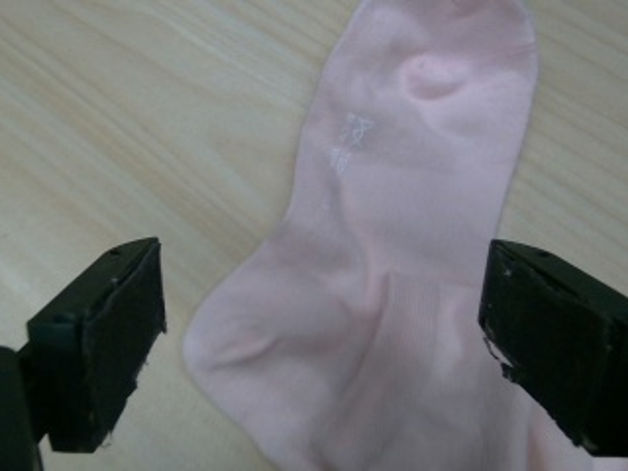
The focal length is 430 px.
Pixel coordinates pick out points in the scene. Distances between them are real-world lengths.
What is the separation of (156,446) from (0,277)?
8.6cm

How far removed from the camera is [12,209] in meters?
0.157

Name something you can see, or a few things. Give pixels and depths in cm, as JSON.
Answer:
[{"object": "pink sock", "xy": [418, 148], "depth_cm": 16.8}]

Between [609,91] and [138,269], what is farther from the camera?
[609,91]

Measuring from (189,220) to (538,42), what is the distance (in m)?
0.158

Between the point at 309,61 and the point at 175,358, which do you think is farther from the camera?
the point at 309,61

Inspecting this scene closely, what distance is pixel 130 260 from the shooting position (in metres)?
0.082

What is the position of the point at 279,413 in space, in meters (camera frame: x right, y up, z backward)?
(-0.012, -0.061, -0.145)

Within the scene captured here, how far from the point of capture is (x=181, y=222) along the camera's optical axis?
15.8cm

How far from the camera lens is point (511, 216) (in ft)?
0.538

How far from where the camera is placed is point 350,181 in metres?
0.164

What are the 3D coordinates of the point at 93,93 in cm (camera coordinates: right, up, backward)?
(-9.1, 5.8, -16.8)

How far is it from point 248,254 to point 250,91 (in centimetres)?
6.7

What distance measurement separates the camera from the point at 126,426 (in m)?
0.142

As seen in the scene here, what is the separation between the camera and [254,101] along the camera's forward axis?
170mm

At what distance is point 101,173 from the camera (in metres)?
0.161

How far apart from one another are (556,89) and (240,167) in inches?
5.09

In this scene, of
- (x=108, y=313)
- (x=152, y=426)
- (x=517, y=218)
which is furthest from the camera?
(x=517, y=218)
